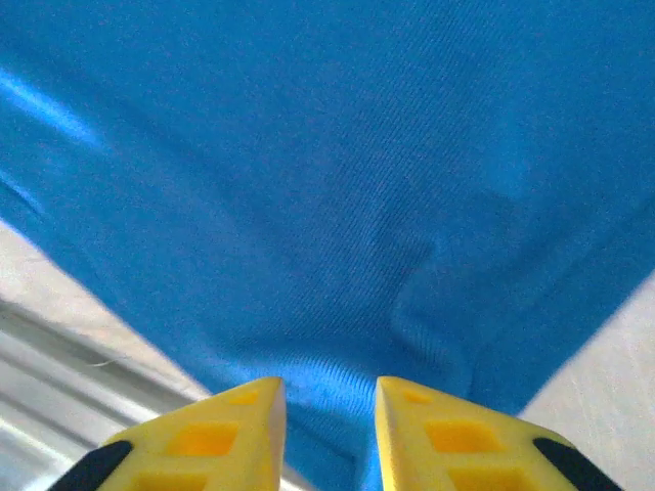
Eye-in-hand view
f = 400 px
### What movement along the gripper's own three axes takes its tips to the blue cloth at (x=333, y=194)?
0.1 in right; 0.9 in up; 3.0 in forward

